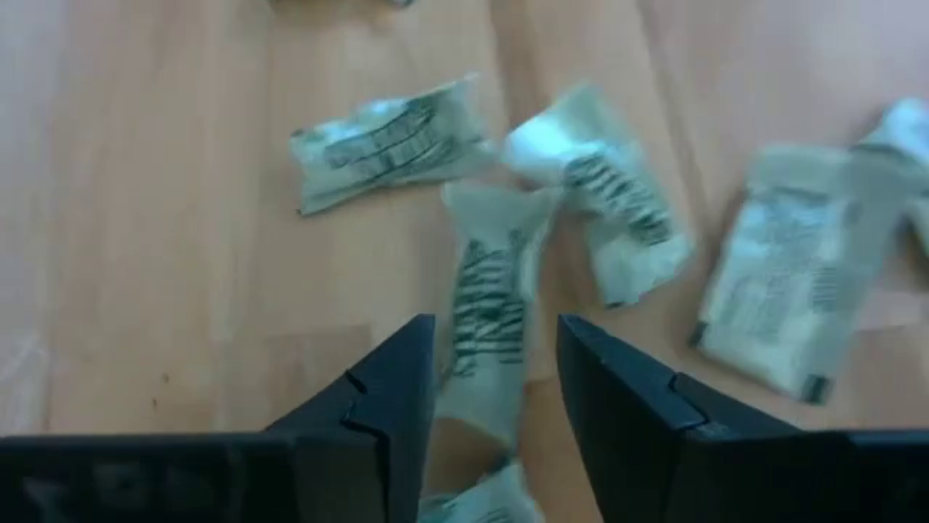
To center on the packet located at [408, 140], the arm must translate left.
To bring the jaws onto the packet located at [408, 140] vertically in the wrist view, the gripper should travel 0.04 m up.
